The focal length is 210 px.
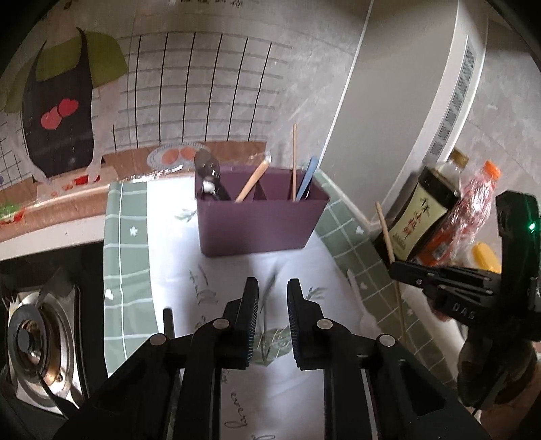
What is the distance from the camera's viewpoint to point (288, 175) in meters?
0.33

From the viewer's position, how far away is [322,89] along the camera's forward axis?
0.33 meters

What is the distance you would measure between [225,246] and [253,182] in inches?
4.07

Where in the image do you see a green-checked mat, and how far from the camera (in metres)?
(128, 237), 0.268 metres

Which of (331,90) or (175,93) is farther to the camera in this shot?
(331,90)

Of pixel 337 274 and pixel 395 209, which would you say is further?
pixel 395 209

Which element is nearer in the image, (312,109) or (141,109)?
(141,109)

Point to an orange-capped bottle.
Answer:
(473,203)

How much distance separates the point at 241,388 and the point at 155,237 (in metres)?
0.25

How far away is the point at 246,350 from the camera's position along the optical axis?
0.216ft

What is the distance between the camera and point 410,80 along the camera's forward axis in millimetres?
212

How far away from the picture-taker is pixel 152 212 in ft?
1.01

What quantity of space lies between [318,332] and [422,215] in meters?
0.32

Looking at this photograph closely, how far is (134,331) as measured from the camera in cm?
19.0

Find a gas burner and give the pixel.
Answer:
[30, 342]

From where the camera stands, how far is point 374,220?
36.6 cm

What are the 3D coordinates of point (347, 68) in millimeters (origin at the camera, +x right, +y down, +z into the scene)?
(152, -322, 306)

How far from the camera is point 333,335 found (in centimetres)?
6.7

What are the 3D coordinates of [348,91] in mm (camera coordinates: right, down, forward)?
(159, -285, 340)

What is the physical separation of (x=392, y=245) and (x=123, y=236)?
0.46 m

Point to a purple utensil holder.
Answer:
(260, 220)
